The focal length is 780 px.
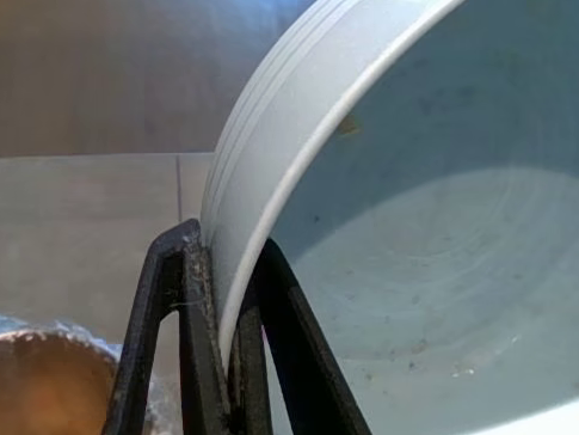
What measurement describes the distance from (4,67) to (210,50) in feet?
1.19

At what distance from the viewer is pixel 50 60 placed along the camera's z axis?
1336 mm

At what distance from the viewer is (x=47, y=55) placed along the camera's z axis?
1347 mm

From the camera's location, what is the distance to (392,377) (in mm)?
209

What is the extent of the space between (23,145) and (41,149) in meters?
0.03

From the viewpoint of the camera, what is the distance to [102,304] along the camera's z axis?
37.80 inches

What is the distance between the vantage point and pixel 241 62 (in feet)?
4.57

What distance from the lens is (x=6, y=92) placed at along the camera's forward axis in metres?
1.26

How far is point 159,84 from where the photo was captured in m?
1.32

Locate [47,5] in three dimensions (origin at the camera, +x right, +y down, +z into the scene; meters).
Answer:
(-0.465, -0.406, 1.468)

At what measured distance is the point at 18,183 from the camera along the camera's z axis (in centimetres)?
110.1

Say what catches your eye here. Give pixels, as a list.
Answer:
- dish (561, 206)

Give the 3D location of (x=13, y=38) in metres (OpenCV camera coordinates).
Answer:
(-0.501, -0.325, 1.377)
